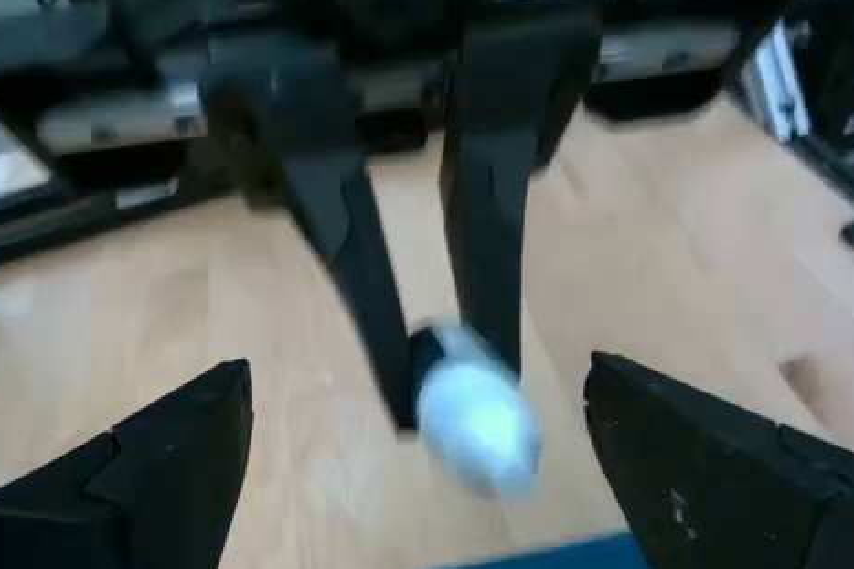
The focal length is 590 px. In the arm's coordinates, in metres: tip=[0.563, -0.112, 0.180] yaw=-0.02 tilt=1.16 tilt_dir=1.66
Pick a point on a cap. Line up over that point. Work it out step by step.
Cap: pixel (474, 425)
Where the gripper would land: (414, 370)
Gap right in the image ≈ 0.009 m
Gap up in the image ≈ -0.021 m
Image right, in the arm's axes = (cos(yaw), sin(yaw)) = (cos(-0.02), sin(-0.02)) = (1.000, -0.020)
Image up, in the arm's axes = (-sin(yaw), cos(yaw)) = (0.020, 1.000)
Move = gap right · image right + gap up · image up = 0.009 · (1.000, -0.020) + (-0.021) · (0.020, 1.000) = (0.009, -0.021) m
Goal = tip + move = (0.563, -0.112) + (0.009, -0.021) = (0.572, -0.133) m
Length of the move = √(0.009² + (-0.021)²) = 0.023 m
Already lined up (within 0.02 m)? 0.023 ≥ 0.02, so no
